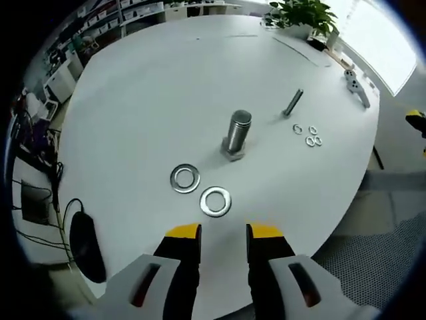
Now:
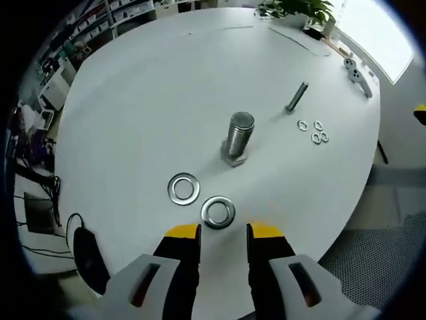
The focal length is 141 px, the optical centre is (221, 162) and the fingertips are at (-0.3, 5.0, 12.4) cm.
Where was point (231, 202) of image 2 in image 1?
[228, 193]
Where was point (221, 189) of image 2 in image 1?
[219, 180]
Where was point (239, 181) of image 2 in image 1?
[237, 175]
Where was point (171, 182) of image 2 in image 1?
[173, 172]
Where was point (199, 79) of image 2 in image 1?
[203, 82]
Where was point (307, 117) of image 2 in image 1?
[302, 122]
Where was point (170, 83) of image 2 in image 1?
[176, 84]
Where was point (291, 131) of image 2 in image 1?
[287, 134]
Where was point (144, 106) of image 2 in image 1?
[151, 103]
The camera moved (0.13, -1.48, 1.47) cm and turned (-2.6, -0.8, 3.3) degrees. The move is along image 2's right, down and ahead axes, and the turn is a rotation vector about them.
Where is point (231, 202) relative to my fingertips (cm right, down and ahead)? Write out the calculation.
Match in image 1: (228, 193)
Lens distortion: small
Without the rotation = (228, 193) rotated by (2.6, 0.8, -3.3) degrees = (231, 186)
Disparity in y = 186 - 202 = -16 px
Pixels from centre = 186 - 162 = 24 px
Depth = (focal length * move down - pixels from centre * move ahead) / disparity = (141 * (-1.48) - 24 * 1.47) / (-16) = (-208.68 - 35.28) / (-16) = -243.96 / (-16) = 15.2 cm
Right of the camera ≈ 1.1 cm
Down from the camera ≈ 4.5 cm
From the fingertips = (right, down, depth) - fingertips = (1.1, 4.5, 15.2) - (-0.3, 5.0, 12.4) = (1.4, -0.5, 2.8) cm
Is that point where the fingertips would close? no
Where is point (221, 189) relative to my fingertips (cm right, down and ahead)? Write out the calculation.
Match in image 1: (219, 180)
Lens distortion: small
Without the rotation = (219, 180) rotated by (2.6, 0.8, -3.3) degrees = (222, 174)
Disparity in y = 174 - 189 = -15 px
Pixels from centre = 174 - 162 = 12 px
Depth = (focal length * move down - pixels from centre * move ahead) / disparity = (141 * (-1.48) - 12 * 1.47) / (-15) = (-208.68 - 17.64) / (-15) = -226.32 / (-15) = 15.1 cm
Right of the camera = (x - centre x) * depth / focal length = (221 - 221) * 15.1 / 141 = 0.0 cm
Down from the camera = (y - centre y) * depth / focal length = (189 - 162) * 15.1 / 141 = 2.9 cm
From the fingertips = (right, down, depth) - fingertips = (0.0, 2.9, 15.1) - (-0.3, 5.0, 12.4) = (0.3, -2.1, 2.7) cm
Is that point where the fingertips would close? no
